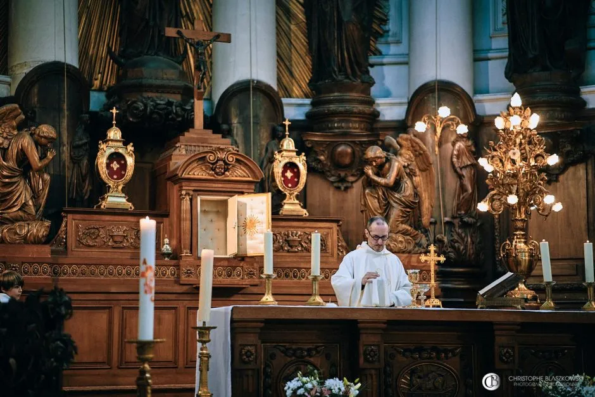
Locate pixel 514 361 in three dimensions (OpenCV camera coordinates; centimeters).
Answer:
(164, 122, 793)

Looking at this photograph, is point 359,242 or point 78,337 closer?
point 78,337

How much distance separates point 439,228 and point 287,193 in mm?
2196

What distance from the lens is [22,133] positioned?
12.0 m

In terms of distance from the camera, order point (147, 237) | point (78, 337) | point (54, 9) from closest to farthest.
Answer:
1. point (147, 237)
2. point (78, 337)
3. point (54, 9)

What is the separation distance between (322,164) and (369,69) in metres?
1.79

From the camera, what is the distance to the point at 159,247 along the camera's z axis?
1205 centimetres

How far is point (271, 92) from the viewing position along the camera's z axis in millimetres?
14188

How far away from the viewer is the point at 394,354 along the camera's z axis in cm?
789

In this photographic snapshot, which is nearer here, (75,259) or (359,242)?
(75,259)

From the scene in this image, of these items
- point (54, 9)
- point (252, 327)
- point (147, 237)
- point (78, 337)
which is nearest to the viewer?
point (147, 237)

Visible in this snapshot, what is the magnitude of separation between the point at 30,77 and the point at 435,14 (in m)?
5.64

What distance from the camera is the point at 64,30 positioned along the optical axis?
532 inches

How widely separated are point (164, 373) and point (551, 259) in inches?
217

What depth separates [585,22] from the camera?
1439 centimetres

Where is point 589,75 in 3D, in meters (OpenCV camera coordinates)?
(4.07, -1.71, 14.66)

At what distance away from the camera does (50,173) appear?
1302cm

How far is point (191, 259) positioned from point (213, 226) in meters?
0.60

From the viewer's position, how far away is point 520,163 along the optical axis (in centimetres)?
1039

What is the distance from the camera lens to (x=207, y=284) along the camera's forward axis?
6660 mm

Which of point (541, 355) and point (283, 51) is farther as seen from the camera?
point (283, 51)

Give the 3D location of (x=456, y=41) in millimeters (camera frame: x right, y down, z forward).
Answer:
(2229, -2206, 14805)

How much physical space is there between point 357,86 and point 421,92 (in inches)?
34.4
